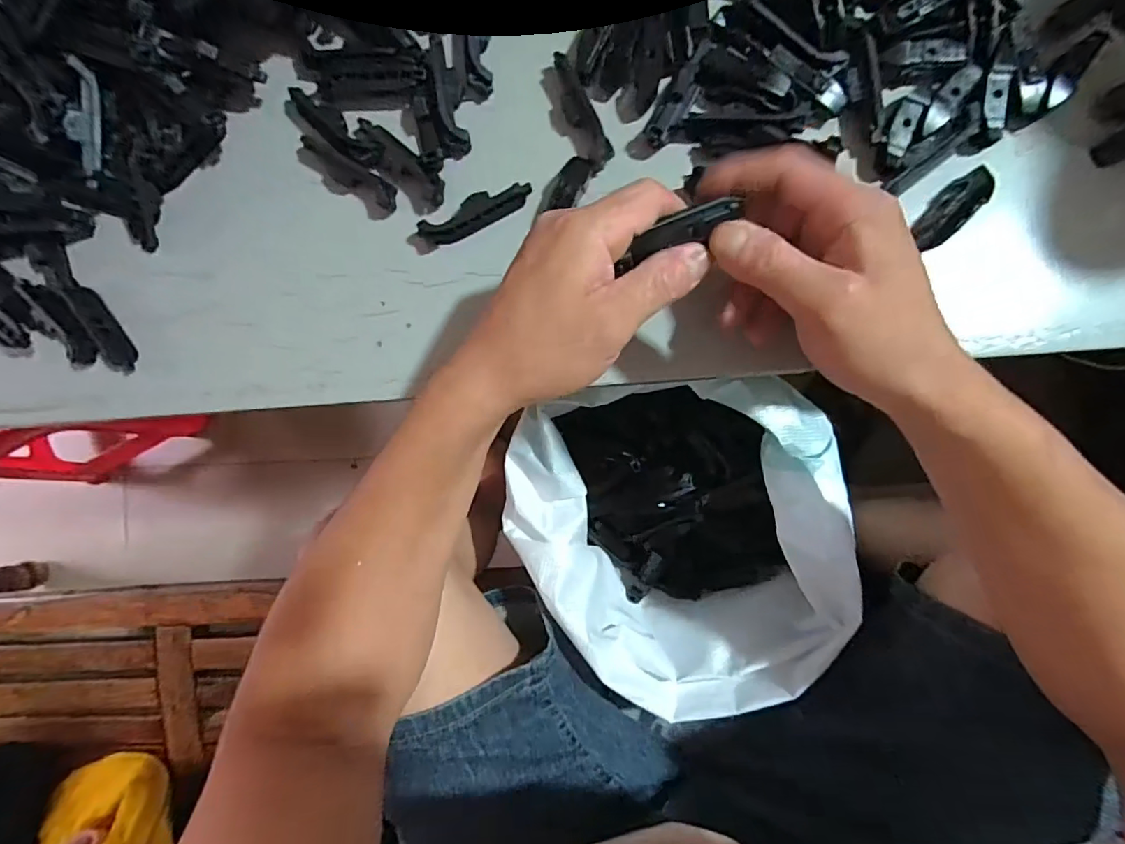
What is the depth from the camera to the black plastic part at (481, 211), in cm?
32.9
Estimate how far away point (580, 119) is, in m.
0.31
